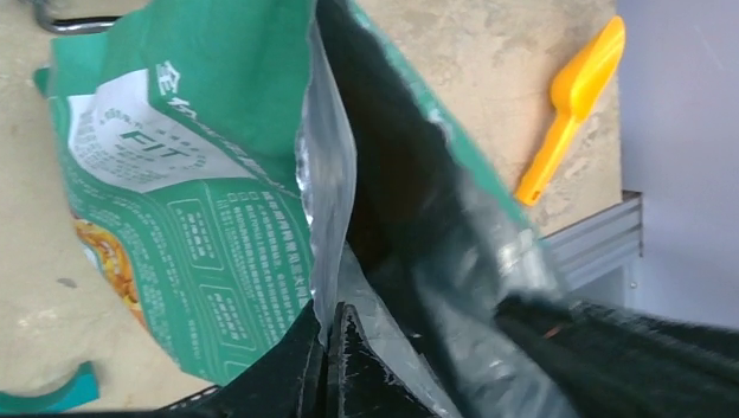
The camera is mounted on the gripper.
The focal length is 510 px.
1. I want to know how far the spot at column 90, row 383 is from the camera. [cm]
40.0cm from the camera.
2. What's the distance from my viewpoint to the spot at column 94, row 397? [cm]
40.1cm or so.
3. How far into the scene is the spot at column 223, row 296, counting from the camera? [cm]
Looks like 20.4cm.
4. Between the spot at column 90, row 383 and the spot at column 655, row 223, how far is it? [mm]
About 715mm apart.
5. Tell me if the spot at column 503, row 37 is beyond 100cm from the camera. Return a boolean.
false
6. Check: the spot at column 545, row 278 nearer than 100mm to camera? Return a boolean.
false
